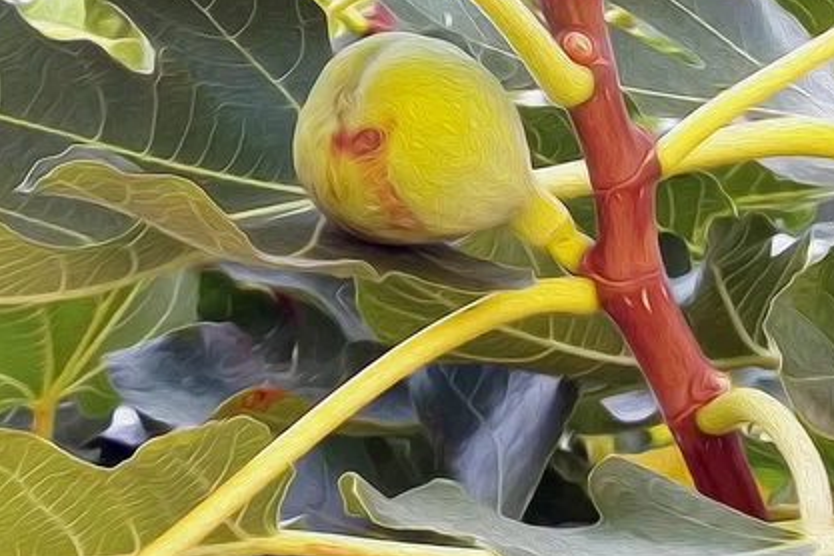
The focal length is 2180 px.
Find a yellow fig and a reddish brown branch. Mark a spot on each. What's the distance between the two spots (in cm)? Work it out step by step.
Yellow fig: pixel (413, 143), depth: about 39.5 cm
Reddish brown branch: pixel (625, 169), depth: about 40.1 cm
Gap in the image plane: about 4.0 cm
Depth gap = 40.1 - 39.5 = 0.6 cm
Total distance = sqrt(gap in the image plane^2 + depth gap^2) = sqrt(4.0^2 + 0.6^2) = 4.0 cm
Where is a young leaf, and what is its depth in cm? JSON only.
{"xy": [13, 349], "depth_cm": 46.6}
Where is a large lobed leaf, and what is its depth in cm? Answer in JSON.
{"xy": [53, 85], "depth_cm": 45.9}
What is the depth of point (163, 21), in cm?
46.6
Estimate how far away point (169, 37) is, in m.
0.47
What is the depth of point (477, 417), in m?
0.46
